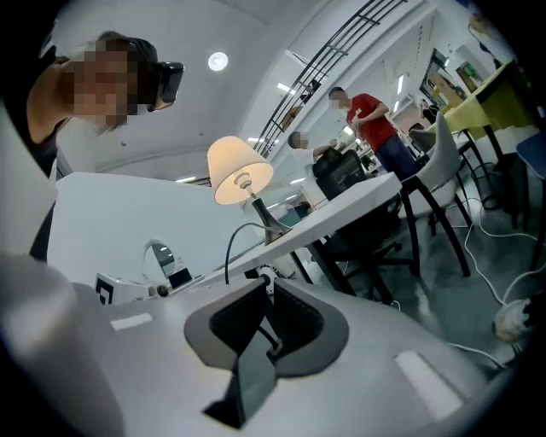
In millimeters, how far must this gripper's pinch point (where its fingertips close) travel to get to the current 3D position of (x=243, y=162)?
280

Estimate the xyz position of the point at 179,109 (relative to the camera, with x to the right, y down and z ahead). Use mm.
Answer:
(-2785, -3274, 2795)

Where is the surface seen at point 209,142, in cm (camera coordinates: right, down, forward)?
(-247.7, -302.0, 458.2)

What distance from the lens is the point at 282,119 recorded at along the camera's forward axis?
3230mm

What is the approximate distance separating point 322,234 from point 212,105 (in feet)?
17.071

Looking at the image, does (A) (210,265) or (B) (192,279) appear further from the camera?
(A) (210,265)

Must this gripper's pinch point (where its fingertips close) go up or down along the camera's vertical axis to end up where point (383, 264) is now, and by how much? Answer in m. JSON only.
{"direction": "down", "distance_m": 0.318}

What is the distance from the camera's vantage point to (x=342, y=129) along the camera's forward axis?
3288mm

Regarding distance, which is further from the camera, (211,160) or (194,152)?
(194,152)

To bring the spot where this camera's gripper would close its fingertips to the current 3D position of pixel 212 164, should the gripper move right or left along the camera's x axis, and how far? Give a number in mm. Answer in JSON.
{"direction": "left", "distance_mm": 167}

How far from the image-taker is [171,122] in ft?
9.826

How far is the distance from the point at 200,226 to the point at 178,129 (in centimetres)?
392.5

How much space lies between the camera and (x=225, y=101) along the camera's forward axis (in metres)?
3.351

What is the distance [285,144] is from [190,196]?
8.905 ft

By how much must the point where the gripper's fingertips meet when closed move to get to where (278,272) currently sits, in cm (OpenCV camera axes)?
(13.2, 78.1, 168.6)

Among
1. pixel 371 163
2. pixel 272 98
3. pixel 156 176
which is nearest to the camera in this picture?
pixel 371 163

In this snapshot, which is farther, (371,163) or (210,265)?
(371,163)

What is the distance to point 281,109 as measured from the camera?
10.367 ft

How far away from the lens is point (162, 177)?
172.60 inches

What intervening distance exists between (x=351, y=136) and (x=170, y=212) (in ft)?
16.445

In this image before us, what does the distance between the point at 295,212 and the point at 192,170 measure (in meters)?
6.072

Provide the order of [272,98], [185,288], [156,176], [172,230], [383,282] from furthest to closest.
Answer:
[156,176] > [272,98] > [172,230] > [185,288] > [383,282]

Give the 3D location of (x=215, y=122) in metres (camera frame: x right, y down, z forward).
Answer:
(-1.994, -3.417, 3.907)

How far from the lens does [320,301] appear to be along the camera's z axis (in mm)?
62

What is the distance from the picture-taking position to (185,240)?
1.824 metres

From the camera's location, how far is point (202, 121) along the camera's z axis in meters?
3.623

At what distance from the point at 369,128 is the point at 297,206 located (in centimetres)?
129.9
